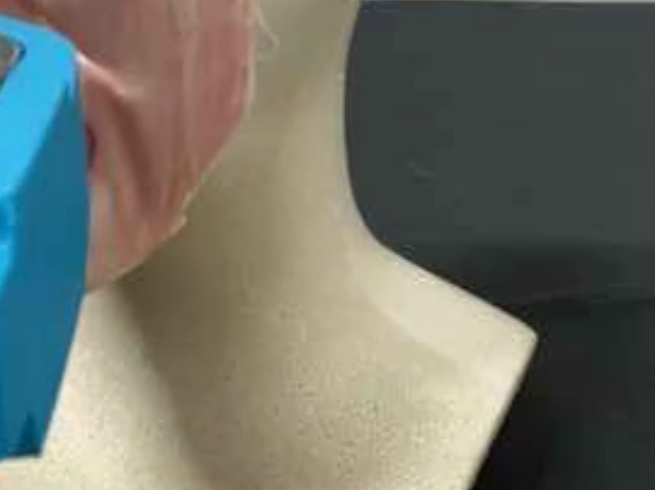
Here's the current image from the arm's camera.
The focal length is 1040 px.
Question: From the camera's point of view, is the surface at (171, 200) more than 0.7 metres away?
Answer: no

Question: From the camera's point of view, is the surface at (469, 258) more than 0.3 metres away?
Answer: yes

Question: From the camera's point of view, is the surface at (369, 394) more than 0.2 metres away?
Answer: yes

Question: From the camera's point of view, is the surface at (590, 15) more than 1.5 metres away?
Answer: no

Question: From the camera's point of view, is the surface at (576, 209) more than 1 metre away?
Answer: no

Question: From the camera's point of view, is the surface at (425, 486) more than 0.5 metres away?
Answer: no

